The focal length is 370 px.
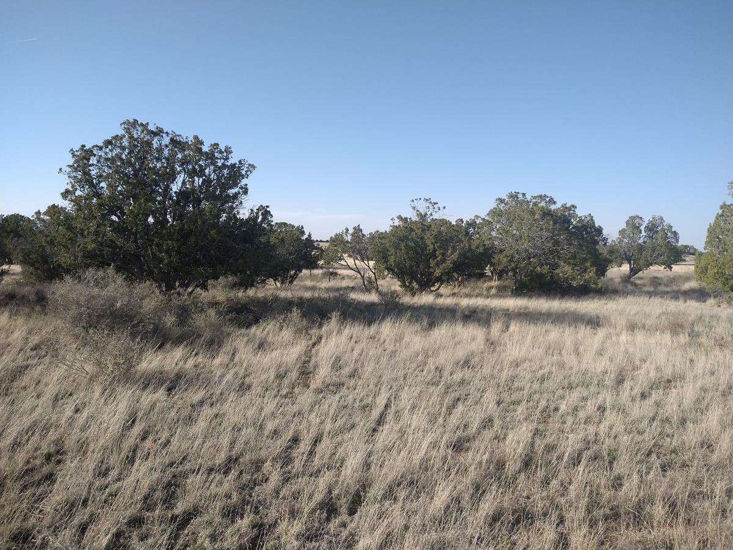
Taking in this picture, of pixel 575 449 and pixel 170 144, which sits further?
pixel 170 144

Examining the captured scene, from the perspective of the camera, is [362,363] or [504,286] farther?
[504,286]

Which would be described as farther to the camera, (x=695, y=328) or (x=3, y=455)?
(x=695, y=328)

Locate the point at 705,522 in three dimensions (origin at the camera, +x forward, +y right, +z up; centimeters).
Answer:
(294, 267, -195)

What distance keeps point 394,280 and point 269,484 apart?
2739cm

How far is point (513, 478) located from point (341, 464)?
1.63m

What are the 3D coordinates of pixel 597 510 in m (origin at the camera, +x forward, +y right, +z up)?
(3.07, 1.90, -1.94)

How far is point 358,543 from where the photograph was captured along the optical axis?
2621 mm

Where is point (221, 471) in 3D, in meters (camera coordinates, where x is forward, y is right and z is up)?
(3.37, -1.31, -1.78)

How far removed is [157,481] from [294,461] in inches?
45.8

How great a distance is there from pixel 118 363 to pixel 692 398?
27.0ft

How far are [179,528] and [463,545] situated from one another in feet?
6.83

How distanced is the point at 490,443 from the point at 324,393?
2400 millimetres

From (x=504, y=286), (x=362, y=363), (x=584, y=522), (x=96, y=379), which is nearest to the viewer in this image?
(x=584, y=522)

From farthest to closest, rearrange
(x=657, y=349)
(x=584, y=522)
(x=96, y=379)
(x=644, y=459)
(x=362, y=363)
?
(x=657, y=349) → (x=362, y=363) → (x=96, y=379) → (x=644, y=459) → (x=584, y=522)

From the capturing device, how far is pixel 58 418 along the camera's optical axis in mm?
3971

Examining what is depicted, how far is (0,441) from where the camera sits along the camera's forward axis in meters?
3.45

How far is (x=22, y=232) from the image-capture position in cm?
2009

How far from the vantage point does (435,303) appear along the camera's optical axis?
16.3m

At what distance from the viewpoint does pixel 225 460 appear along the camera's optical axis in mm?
3525

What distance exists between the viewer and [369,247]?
21359mm

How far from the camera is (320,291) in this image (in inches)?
746

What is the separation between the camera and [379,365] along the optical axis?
6723mm
